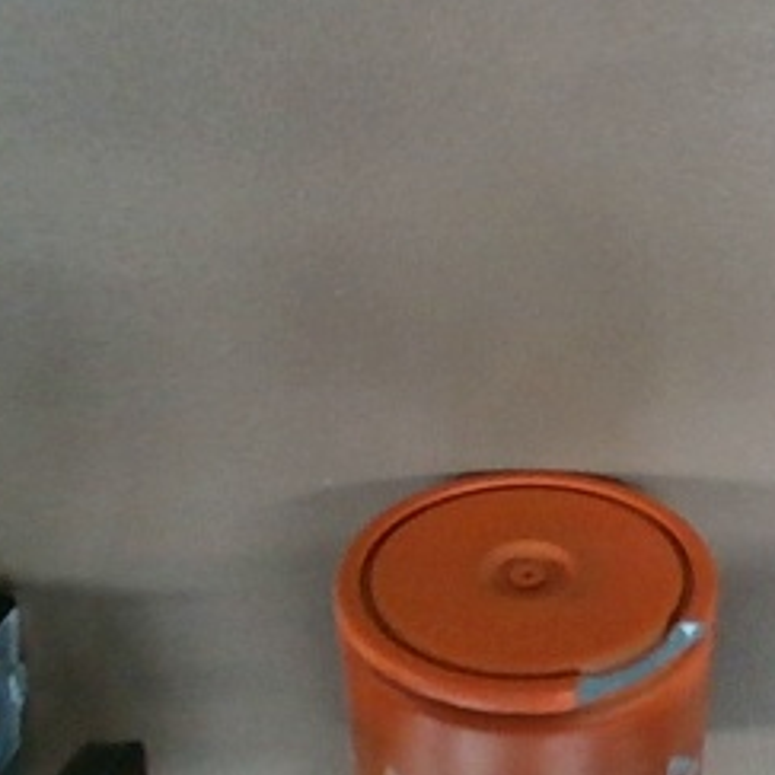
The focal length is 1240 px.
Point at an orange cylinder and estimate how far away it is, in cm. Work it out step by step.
Location: (524, 610)
Endpoints: (358, 763), (700, 763)
Apparent size = 700 − 358 = 342 px
Actual size ≈ 4.0 cm
Depth = focal length × actual size / apparent size = 1240 × 4.0 / 342 = 14.5 cm
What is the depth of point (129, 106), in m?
0.14
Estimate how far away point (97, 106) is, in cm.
14.5
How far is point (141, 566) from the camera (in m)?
0.17
